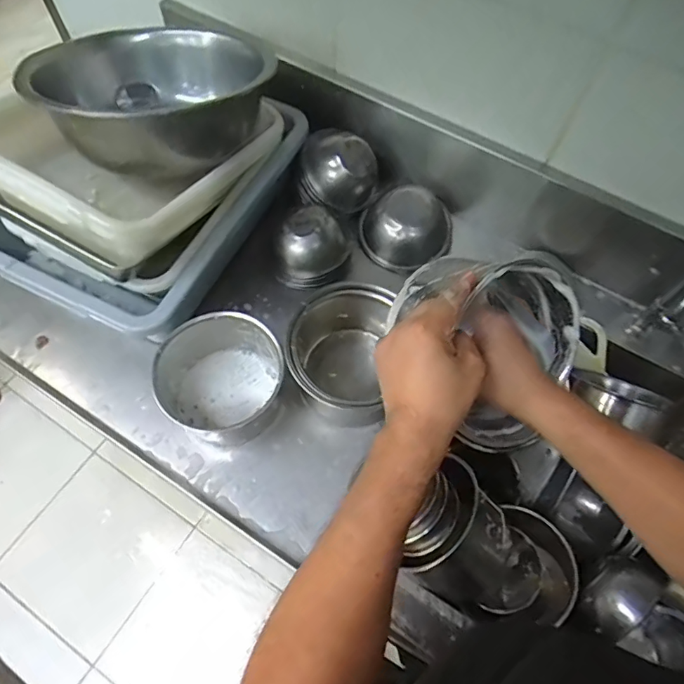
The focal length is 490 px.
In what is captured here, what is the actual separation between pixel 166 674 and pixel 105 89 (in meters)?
1.399

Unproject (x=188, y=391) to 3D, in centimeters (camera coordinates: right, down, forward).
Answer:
(-24.2, 7.8, 77.3)

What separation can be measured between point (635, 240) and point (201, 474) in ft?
2.553

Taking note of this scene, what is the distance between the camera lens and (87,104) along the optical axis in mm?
729

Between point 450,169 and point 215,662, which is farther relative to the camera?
point 215,662

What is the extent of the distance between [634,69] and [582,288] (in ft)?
1.213

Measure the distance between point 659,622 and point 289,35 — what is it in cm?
110.6

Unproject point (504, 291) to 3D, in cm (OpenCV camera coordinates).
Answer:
(19.0, -5.9, 57.1)

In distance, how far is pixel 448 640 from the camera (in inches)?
25.25

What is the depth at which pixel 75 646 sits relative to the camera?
1.336 metres

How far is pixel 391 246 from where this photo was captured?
2.896ft

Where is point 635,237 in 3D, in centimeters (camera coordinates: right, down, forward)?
(47.6, -17.1, 79.6)

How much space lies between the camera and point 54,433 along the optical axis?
5.165ft

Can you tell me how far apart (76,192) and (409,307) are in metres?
0.566

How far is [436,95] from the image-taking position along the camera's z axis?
3.855ft

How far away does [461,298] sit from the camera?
16.50 inches

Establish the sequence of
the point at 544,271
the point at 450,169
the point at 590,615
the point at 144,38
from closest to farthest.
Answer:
1. the point at 544,271
2. the point at 590,615
3. the point at 144,38
4. the point at 450,169

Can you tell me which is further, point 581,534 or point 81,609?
point 81,609

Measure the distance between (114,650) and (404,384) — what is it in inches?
55.27

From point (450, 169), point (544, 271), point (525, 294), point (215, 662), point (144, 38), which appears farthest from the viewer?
point (215, 662)

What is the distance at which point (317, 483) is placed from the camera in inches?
28.51

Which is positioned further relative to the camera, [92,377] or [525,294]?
[92,377]

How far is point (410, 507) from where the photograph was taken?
371 mm
